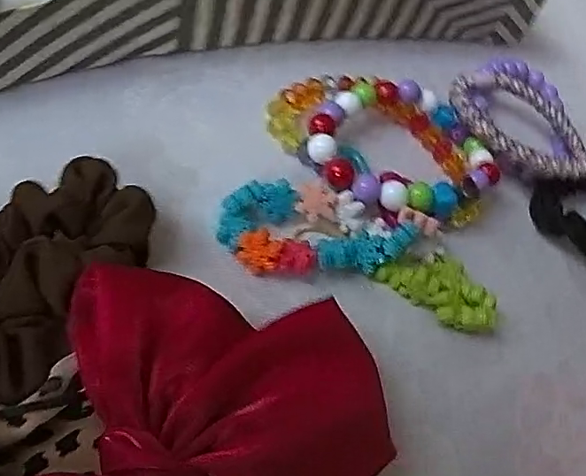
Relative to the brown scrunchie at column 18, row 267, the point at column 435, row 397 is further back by three centimetres.
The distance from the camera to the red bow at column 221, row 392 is twelve centimetres.
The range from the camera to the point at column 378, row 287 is seventeen centimetres.
